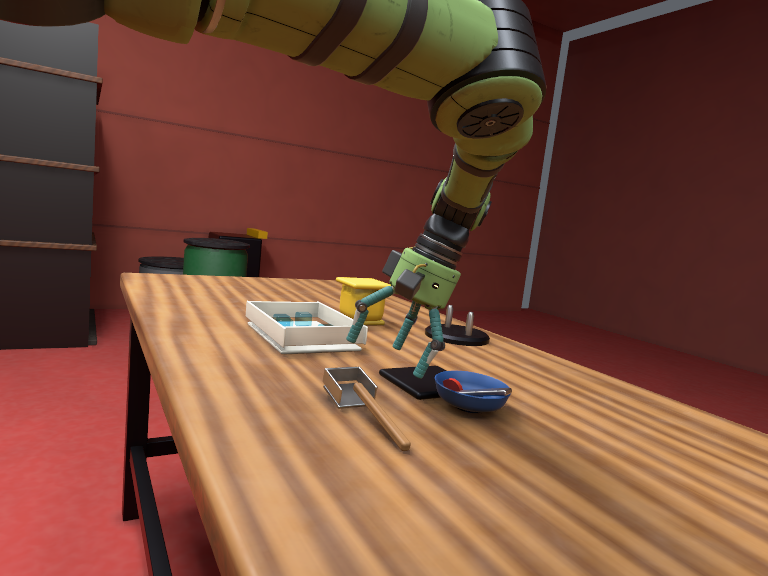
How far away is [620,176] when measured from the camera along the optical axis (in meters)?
5.93

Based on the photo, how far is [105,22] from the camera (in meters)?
3.98

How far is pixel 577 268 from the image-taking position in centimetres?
640.6

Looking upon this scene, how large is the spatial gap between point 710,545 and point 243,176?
468.8cm

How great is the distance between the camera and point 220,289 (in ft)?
4.80

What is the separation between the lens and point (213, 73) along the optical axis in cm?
442.0

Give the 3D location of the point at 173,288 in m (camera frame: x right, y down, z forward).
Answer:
(-0.572, 0.001, 1.397)

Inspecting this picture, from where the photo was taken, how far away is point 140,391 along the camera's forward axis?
5.156 ft

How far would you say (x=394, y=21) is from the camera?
1.016 ft

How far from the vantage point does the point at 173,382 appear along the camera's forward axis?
0.71 metres

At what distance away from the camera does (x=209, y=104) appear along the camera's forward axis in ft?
14.59

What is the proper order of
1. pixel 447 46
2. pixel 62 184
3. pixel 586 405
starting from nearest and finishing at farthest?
pixel 447 46, pixel 586 405, pixel 62 184

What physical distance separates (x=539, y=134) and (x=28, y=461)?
6.10m

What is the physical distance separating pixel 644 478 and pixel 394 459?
285mm

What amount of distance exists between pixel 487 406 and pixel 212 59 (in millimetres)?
4556

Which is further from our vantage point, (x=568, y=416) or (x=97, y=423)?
(x=97, y=423)

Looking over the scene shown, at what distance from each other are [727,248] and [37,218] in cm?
565.5

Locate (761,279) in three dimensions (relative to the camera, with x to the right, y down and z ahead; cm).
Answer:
(342.8, -7.7, 467.2)

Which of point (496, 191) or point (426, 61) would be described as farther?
point (496, 191)

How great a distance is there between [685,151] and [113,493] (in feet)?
18.88

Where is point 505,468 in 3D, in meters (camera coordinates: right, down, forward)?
(0.134, 0.199, 0.567)

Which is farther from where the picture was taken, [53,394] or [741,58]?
[741,58]

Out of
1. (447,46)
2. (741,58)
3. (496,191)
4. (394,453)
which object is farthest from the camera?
(496,191)
